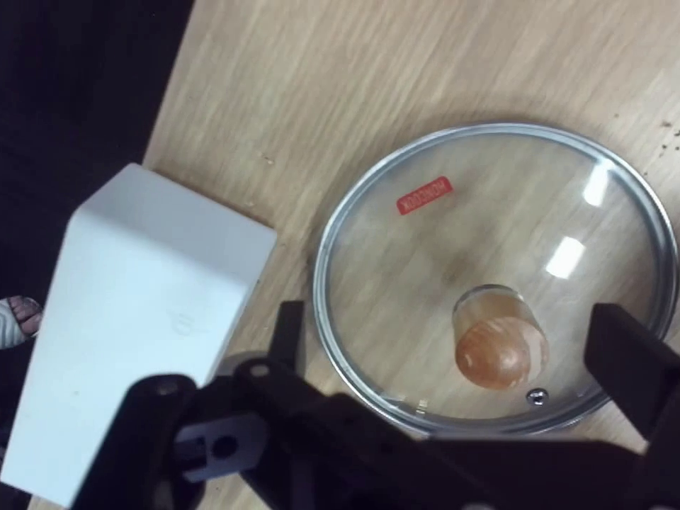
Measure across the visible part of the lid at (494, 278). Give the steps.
Real span ≈ 16.8 cm
Endpoints: (314, 278), (677, 278)
Apparent span = 677 − 314 = 363 px
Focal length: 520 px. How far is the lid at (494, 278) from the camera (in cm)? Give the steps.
Depth = focal length × real span ÷ apparent span = 520 × 16.8 ÷ 363 = 24.1 cm
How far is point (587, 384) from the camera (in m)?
0.27
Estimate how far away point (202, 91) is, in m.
0.23
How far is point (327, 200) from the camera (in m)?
0.24
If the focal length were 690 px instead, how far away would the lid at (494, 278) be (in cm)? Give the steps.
Depth = focal length × real span ÷ apparent span = 690 × 16.8 ÷ 363 = 31.9 cm
